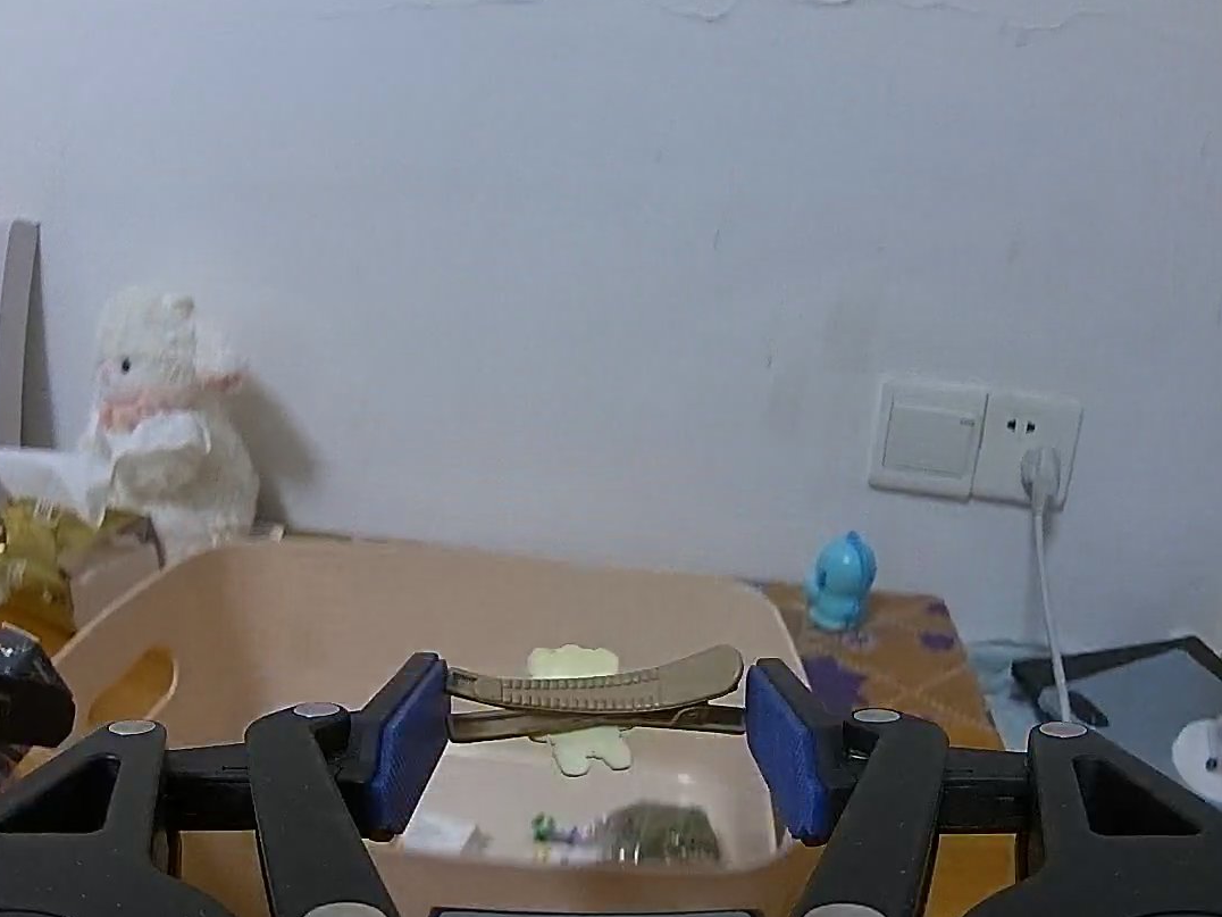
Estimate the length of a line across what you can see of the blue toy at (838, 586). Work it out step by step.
Actual size ≈ 7.6 cm
Endpoints: (823, 630), (857, 533)
Apparent size = √((857 - 823)² + (630 - 533)²) = 103 px
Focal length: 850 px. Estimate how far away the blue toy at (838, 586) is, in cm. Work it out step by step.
Depth = focal length × actual size / apparent size = 850 × 7.6 / 103 = 62.7 cm
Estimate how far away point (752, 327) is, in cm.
63.1
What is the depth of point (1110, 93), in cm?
52.4
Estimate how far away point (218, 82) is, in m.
0.623
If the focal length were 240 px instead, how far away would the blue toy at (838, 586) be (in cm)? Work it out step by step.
Depth = focal length × actual size / apparent size = 240 × 7.6 / 103 = 17.7 cm
